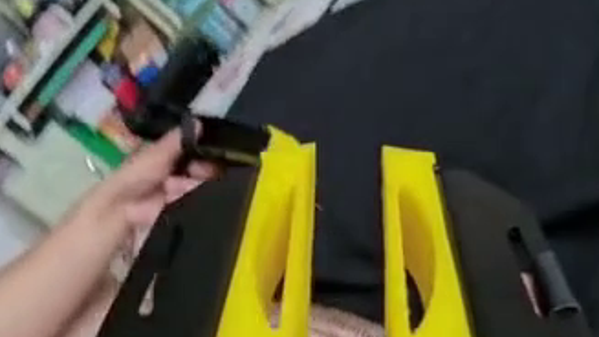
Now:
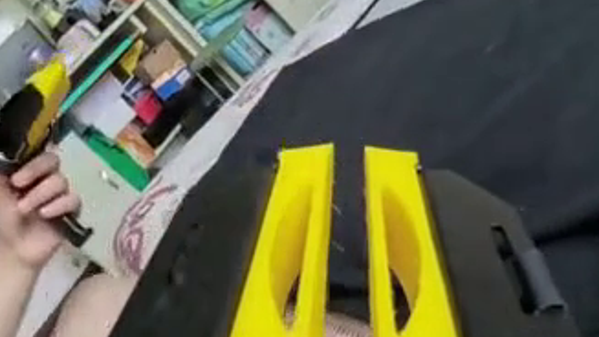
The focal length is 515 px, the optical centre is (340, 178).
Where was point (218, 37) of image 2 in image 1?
[193, 15]
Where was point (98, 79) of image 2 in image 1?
[76, 66]
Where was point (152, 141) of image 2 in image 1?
[135, 127]
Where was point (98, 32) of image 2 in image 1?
[70, 17]
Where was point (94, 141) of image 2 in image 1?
[76, 130]
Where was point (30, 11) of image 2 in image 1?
[1, 2]
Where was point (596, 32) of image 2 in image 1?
[568, 23]
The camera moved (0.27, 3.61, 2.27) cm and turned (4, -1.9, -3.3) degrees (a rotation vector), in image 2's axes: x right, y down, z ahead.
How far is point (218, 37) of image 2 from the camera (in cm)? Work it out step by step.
Match in image 1: (193, 15)
Lens distortion: too large to triangulate
Depth ≈ 443.5 cm
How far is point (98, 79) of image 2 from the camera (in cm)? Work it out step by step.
Match in image 1: (76, 66)
Lens distortion: too large to triangulate
Depth ≈ 432.7 cm
